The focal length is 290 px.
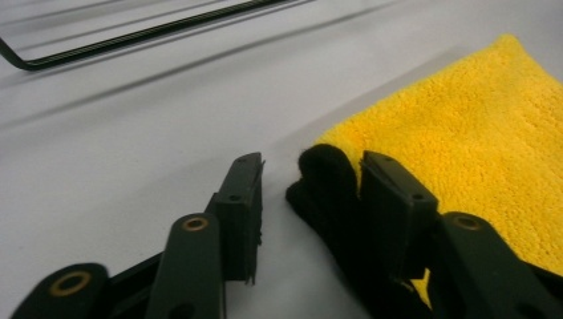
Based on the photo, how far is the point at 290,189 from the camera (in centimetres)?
10.3

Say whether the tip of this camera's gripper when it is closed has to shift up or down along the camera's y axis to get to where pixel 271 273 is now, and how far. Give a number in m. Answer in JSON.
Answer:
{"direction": "down", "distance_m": 0.034}

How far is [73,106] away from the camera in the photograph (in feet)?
0.388

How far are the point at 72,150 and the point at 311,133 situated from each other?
0.097m

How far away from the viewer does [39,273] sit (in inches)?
3.58

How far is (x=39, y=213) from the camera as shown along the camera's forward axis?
0.324 ft

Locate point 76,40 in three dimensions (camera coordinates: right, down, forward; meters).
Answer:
(-0.095, -0.055, 0.133)

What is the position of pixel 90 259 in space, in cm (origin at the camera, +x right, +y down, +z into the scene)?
(-6.3, 3.4, 9.5)

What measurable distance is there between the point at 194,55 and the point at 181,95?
25mm

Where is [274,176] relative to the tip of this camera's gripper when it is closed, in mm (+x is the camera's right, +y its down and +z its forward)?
(-13, 0, 5)

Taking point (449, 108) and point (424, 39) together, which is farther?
point (424, 39)

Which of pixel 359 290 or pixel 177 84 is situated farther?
pixel 177 84

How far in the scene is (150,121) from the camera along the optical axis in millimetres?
121

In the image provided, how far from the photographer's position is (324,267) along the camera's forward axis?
10.5cm

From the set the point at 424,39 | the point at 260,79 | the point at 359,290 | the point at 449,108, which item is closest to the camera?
the point at 359,290

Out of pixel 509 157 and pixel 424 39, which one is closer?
pixel 509 157

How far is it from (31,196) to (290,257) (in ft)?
0.310

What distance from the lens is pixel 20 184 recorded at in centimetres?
10.2

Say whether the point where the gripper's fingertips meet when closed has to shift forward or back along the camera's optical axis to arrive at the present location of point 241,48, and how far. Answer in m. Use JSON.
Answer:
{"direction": "forward", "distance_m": 0.034}

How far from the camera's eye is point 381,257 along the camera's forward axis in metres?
0.080

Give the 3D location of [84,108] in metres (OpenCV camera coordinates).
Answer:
(-0.082, -0.021, 0.119)

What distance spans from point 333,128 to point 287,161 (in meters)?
0.024

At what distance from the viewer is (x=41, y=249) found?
94 mm

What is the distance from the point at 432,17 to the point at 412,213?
170 mm

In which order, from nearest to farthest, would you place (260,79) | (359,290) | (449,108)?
(359,290) → (449,108) → (260,79)

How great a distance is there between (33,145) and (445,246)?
0.459 feet

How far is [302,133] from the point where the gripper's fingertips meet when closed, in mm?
25
